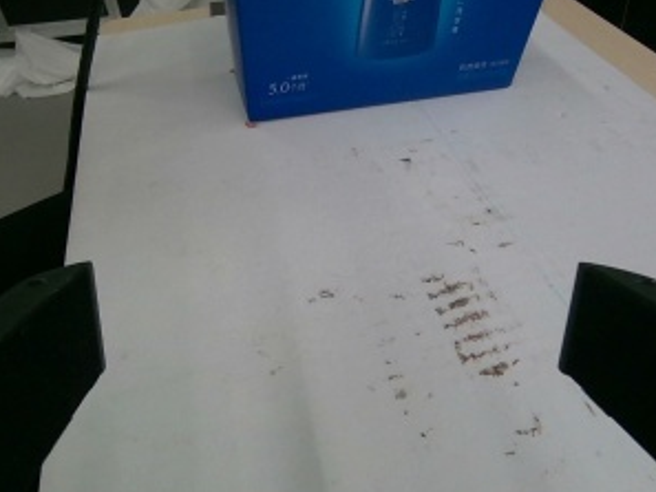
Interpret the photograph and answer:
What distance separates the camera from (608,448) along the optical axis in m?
0.24

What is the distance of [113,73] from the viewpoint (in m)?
0.47

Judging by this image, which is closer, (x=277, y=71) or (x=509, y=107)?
(x=277, y=71)

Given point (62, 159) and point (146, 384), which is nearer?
point (146, 384)

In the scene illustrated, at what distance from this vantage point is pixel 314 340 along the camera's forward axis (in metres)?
0.28

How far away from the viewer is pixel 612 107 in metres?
0.44

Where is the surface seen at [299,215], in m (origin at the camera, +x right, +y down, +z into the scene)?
(-0.021, -0.022, 0.342)

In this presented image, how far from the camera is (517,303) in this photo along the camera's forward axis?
29.8 centimetres

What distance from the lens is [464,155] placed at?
390 mm

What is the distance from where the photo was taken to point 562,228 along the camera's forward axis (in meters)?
0.34

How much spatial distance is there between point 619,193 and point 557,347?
0.499 feet

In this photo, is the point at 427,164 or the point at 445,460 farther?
the point at 427,164

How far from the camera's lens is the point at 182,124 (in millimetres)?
413

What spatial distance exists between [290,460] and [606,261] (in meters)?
0.23

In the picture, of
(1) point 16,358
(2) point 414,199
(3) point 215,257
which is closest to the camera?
(1) point 16,358

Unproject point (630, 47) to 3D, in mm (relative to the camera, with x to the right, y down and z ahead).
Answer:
(315, -208, 530)

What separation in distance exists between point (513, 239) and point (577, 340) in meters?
0.25

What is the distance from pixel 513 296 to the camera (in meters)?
0.30

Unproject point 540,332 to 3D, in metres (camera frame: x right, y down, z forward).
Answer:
(0.121, 0.049, 0.285)

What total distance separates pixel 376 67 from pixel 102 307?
284mm

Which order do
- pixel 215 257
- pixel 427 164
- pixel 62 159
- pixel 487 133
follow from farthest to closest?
pixel 62 159
pixel 487 133
pixel 427 164
pixel 215 257

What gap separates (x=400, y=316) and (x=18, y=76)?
1819mm

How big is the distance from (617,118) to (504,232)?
7.25 inches
